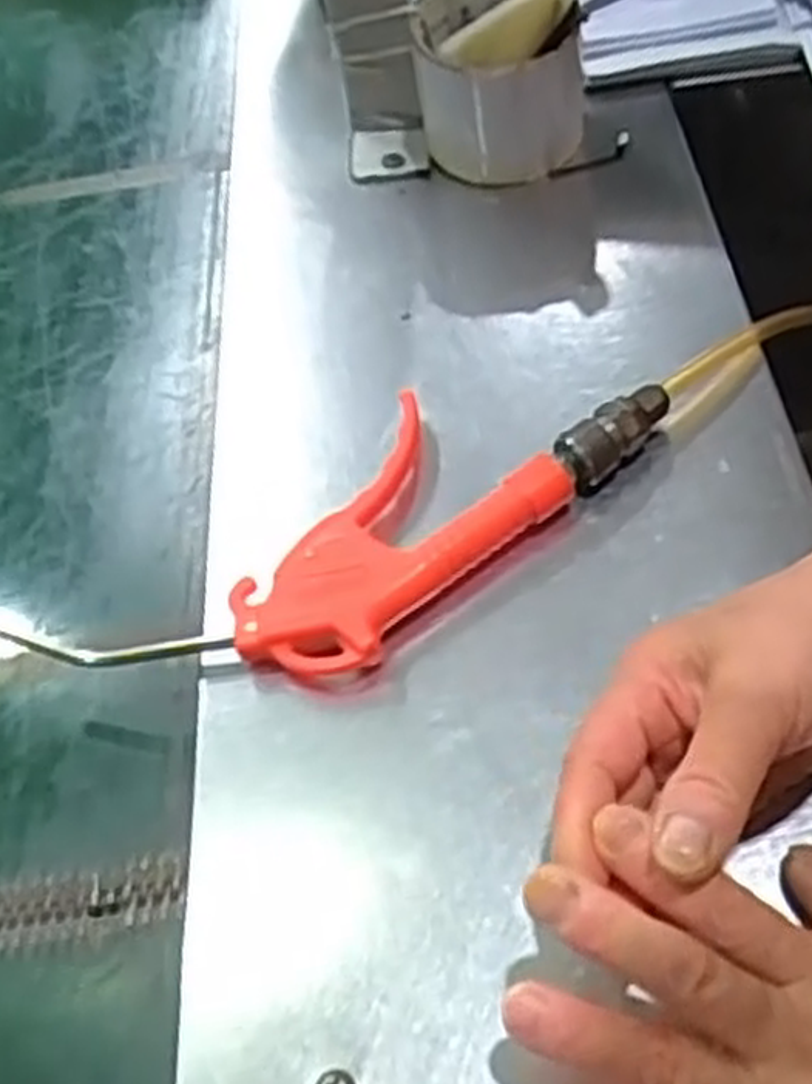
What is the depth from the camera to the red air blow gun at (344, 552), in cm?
43.8
